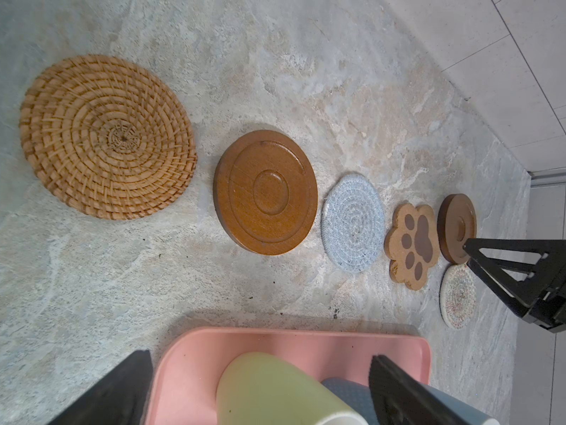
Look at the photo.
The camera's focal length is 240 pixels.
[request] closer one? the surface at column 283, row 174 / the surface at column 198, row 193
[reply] The surface at column 198, row 193.
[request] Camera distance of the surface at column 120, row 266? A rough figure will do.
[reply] About 16 cm.
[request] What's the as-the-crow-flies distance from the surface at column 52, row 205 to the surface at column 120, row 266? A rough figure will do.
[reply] About 6 cm.
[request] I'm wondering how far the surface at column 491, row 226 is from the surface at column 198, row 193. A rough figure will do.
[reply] About 61 cm.
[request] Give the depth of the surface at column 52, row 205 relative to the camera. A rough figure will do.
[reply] About 14 cm.
